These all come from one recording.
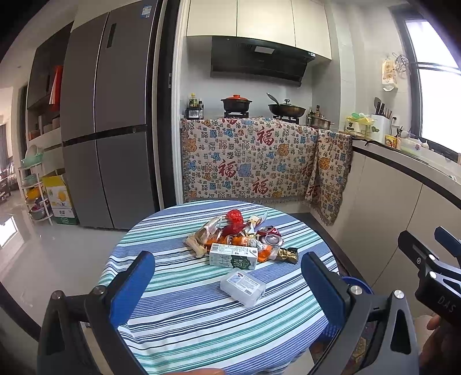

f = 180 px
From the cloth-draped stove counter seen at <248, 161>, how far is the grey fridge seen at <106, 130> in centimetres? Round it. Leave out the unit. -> 94
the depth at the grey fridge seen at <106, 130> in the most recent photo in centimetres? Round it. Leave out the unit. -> 87
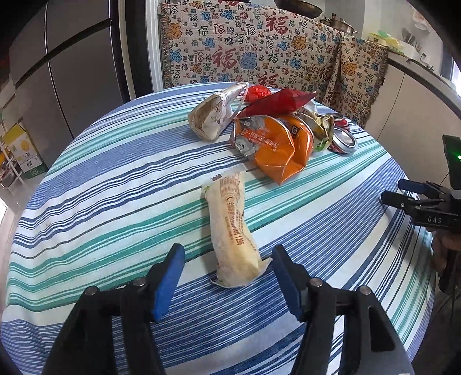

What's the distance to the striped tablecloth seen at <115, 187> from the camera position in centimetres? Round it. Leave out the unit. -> 15
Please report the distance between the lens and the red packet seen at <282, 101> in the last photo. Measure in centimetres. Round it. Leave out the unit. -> 16
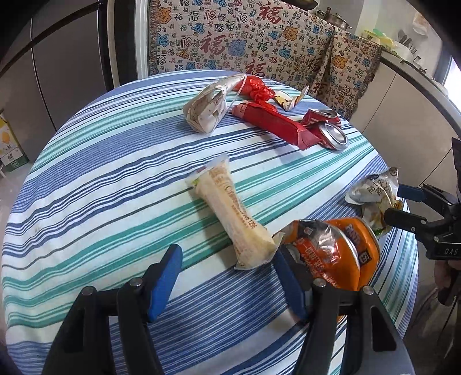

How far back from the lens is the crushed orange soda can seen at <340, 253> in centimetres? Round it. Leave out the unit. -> 10
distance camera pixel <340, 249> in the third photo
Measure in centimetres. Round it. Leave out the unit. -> 10
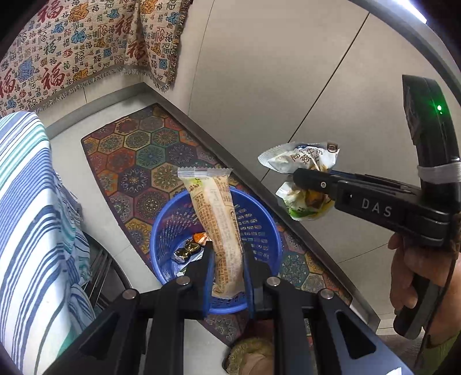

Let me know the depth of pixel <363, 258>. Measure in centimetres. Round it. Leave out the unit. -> 42
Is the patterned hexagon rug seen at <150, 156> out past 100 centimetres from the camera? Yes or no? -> No
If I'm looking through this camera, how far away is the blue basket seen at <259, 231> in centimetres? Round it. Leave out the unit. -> 38
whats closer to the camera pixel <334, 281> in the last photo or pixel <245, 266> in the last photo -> pixel <245, 266> in the last photo
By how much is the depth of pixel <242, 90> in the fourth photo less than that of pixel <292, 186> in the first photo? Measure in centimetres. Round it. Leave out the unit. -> 80
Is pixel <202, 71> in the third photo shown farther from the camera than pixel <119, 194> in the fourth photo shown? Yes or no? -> No
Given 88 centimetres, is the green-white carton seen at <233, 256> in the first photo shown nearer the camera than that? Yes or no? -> Yes
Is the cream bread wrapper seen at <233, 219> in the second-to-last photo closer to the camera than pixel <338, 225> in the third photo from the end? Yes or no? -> Yes
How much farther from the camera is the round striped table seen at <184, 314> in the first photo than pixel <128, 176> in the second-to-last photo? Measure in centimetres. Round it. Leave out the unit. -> 13
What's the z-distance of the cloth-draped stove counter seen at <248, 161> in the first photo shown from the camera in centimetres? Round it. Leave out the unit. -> 110
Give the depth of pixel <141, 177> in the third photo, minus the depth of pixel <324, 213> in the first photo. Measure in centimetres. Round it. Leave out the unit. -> -93
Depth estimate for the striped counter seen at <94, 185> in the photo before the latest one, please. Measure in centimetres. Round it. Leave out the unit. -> 13
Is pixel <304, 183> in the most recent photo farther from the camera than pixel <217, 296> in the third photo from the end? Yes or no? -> Yes
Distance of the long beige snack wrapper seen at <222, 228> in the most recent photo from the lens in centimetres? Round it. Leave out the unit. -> 12
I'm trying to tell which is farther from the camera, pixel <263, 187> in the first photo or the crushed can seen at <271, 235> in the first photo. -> pixel <263, 187> in the first photo
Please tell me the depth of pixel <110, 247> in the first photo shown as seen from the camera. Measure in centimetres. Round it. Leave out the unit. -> 103
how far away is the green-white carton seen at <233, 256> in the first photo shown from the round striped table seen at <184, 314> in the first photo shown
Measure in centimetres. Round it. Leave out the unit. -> 17
